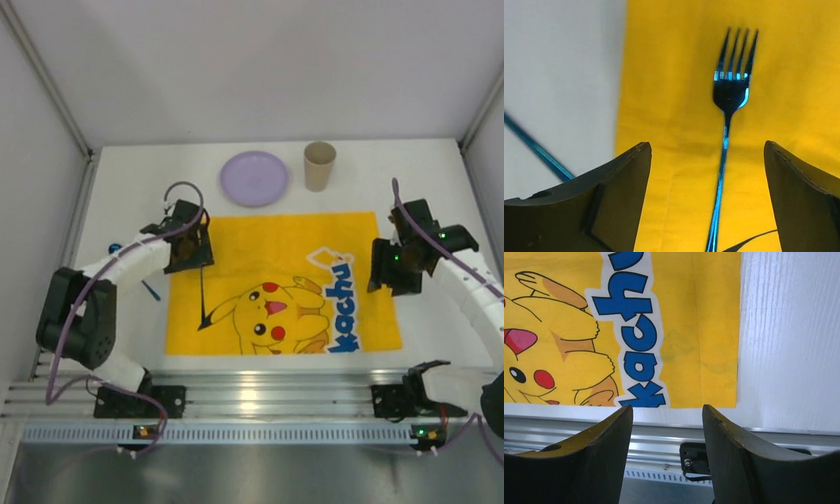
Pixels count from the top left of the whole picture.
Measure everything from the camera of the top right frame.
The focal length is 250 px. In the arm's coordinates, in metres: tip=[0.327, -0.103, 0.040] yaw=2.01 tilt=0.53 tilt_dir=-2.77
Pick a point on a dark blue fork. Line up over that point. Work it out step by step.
Dark blue fork: at (731, 93)
Going straight down, the gripper lands at: (705, 130)
Error right in the picture ~ 0.018 m
Error up in the picture ~ 0.026 m
Picture right, in the arm's axes = (cos(yaw), sin(yaw)) = (cos(2.01), sin(2.01)) = (-0.425, 0.905)
Picture up, in the arm's axes = (-sin(yaw), cos(yaw)) = (-0.905, -0.425)
Move = error right * picture right + error up * picture up = 0.018 * (-0.425, 0.905) + 0.026 * (-0.905, -0.425) = (-0.031, 0.005) m
New position = tip + move = (0.327, -0.103) + (-0.031, 0.005) = (0.296, -0.098) m
Distance to move = sqrt((-0.031)**2 + 0.005**2) = 0.031 m
Lined up to begin with (within 0.02 m)? 0.031 >= 0.02, so no
